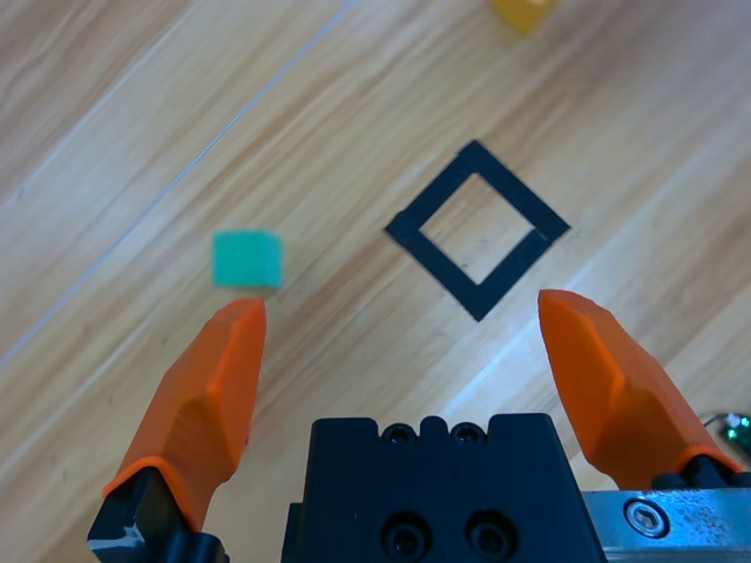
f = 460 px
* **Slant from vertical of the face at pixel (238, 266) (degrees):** 89°
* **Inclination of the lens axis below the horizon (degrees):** 83°
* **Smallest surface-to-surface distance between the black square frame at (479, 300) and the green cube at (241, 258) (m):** 0.081 m
